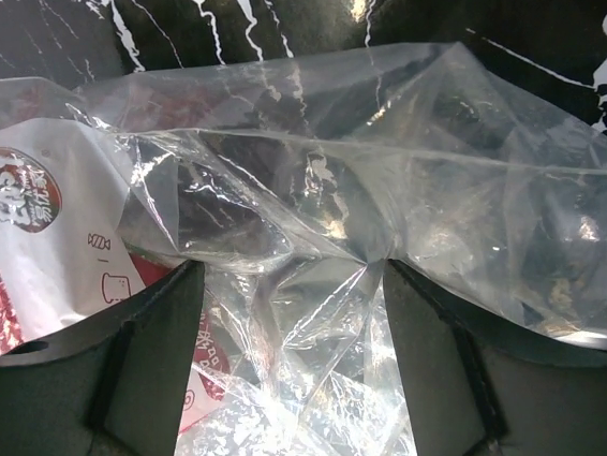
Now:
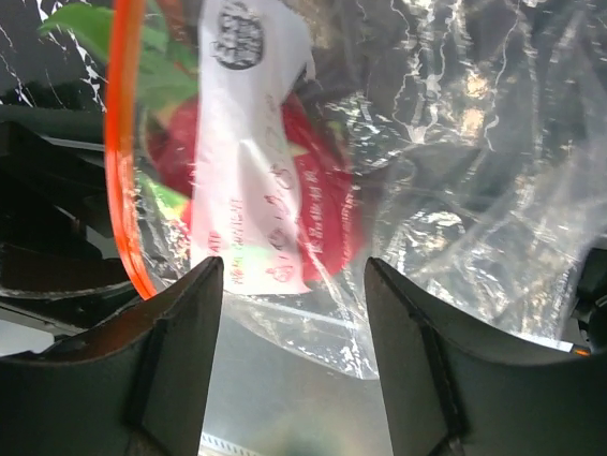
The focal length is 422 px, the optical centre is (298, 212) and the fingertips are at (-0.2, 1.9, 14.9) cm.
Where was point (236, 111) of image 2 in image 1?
[48, 283]
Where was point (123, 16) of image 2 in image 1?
out of view
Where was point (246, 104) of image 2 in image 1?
[56, 274]
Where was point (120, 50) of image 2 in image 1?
out of view
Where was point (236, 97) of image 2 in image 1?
[43, 266]
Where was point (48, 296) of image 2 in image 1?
out of view
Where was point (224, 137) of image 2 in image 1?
[47, 313]
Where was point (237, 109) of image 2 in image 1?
[49, 282]
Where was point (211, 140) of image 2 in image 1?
[36, 314]
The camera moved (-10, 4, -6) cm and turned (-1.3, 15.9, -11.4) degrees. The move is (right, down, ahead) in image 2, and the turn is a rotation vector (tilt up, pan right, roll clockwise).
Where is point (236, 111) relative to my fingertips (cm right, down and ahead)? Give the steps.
Match in image 1: (48, 283)
Lens distortion: small
Without the rotation = (48, 283) rotated by (1.3, -15.9, 11.4) degrees = (-157, 213)
Parallax in x = -157 - 236 = -393 px
Pixels from centre = -157 - 298 = -455 px
Depth = (focal length * move right - pixels from centre * move ahead) / parallax = (422 * (-10) - (-455) * (-6)) / (-393) = (-4220 - 2730) / (-393) = -6950 / (-393) = 17.7 cm
Right of the camera = (x - centre x) * depth / focal length = (236 - 298) * 17.7 / 422 = -2.6 cm
Down from the camera = (y - centre y) * depth / focal length = (111 - 212) * 17.7 / 422 = -4.2 cm
Offset = (right, down, depth) - fingertips = (-2.6, -4.2, 17.7) - (-0.2, 1.9, 14.9) = (-2.4, -6.1, 2.8) cm
If I closed now, would that point be between the fingertips? no
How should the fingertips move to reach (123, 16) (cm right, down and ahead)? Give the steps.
Match in image 1: out of view, so can't triangulate
Depth: about 17.1 cm
Right of the camera: about -7.2 cm
Down from the camera: about -8.1 cm
Offset = (right, down, depth) - fingertips = (-7.2, -8.1, 17.1) - (-0.2, 1.9, 14.9) = (-7.0, -10.0, 2.2) cm
If I closed now, would that point be between the fingertips? no
